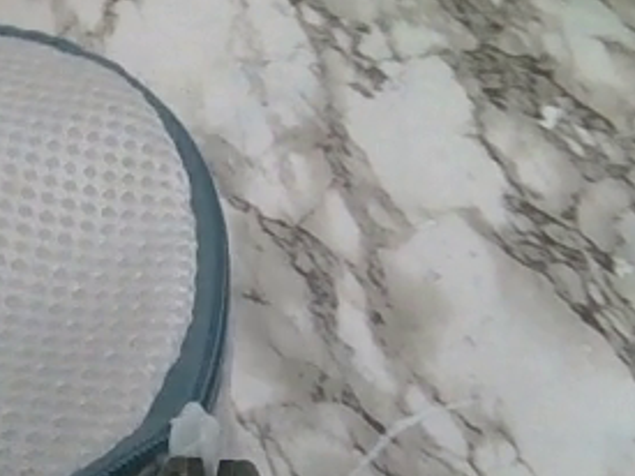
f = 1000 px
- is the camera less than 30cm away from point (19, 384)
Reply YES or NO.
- YES.
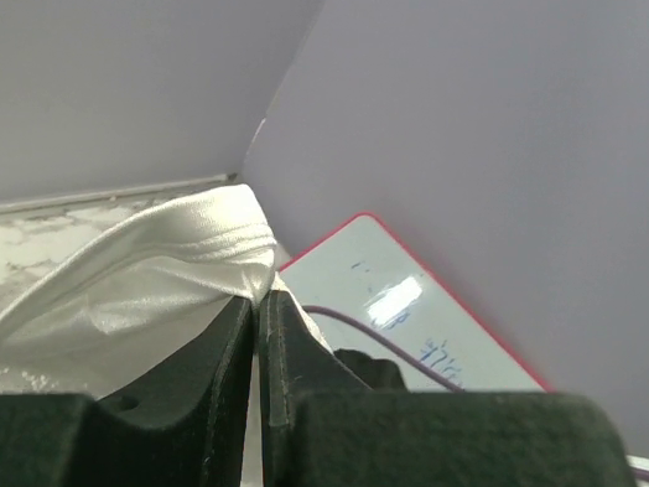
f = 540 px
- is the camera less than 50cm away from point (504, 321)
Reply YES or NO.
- NO.
